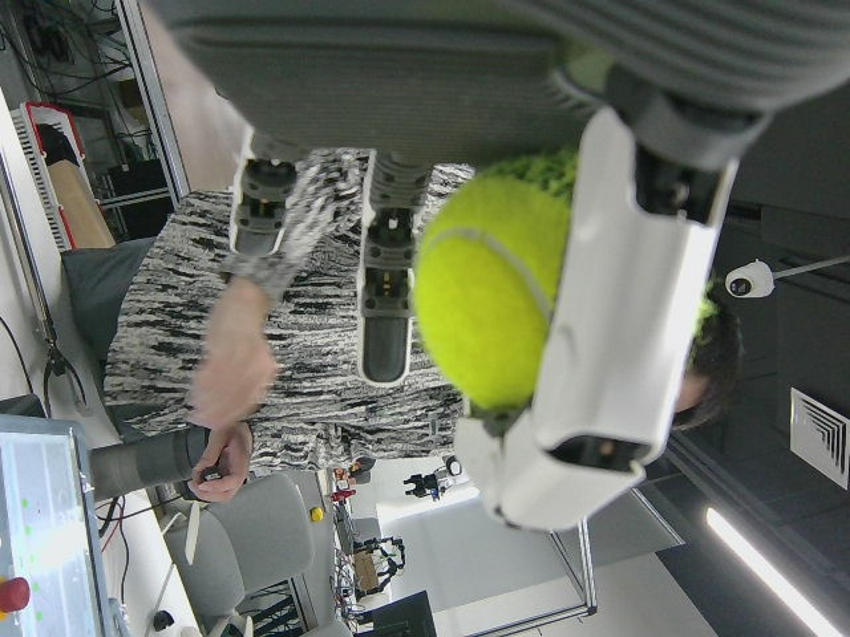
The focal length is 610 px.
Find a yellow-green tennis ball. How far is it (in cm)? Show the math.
Location: (489, 296)
Endpoints: (466, 394), (506, 160)
Size in pixels = √((506 − 466)² + (394 − 160)²) = 237 px
Real size ≈ 4.3 cm
Depth = focal length × real size / size in pixels = 610 × 4.3 / 237 = 11.1 cm
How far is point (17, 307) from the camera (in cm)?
92.6
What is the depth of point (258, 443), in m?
1.03
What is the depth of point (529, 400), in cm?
9.8
